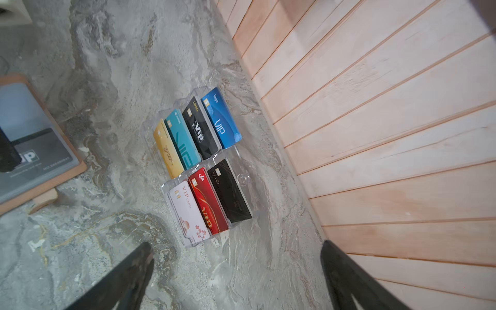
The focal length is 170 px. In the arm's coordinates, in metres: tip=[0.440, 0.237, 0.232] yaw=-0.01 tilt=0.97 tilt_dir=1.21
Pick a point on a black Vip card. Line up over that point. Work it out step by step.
Black Vip card: pixel (230, 194)
Going straight down, the gripper lands at: (170, 241)
Error right in the picture ≈ 0.064 m
Error up in the picture ≈ 0.060 m
Picture right, in the arm's axes = (cos(yaw), sin(yaw)) = (cos(-0.01), sin(-0.01)) = (1.000, -0.010)
Picture up, in the arm's axes = (-sin(yaw), cos(yaw)) = (0.010, 1.000)
Move = error right × picture right + error up × picture up = 0.064 × (1.000, -0.010) + 0.060 × (0.010, 1.000) = (0.065, 0.059) m
Goal = tip + move = (0.440, 0.237) + (0.065, 0.059) = (0.505, 0.296) m
Length of the move = √(0.065² + 0.059²) = 0.088 m
Lined up already (within 0.02 m)? 0.088 ≥ 0.02, so no
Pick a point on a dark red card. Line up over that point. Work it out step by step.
Dark red card: pixel (210, 209)
Going straight down, the gripper lands at: (170, 241)
Error right in the picture ≈ 0.042 m
Error up in the picture ≈ 0.040 m
Picture right, in the arm's axes = (cos(yaw), sin(yaw)) = (cos(-0.01), sin(-0.01)) = (1.000, -0.010)
Picture up, in the arm's axes = (-sin(yaw), cos(yaw)) = (0.010, 1.000)
Move = error right × picture right + error up × picture up = 0.042 × (1.000, -0.010) + 0.040 × (0.010, 1.000) = (0.042, 0.040) m
Goal = tip + move = (0.440, 0.237) + (0.042, 0.040) = (0.482, 0.277) m
Length of the move = √(0.042² + 0.040²) = 0.058 m
Lined up already (within 0.02 m)? 0.058 ≥ 0.02, so no
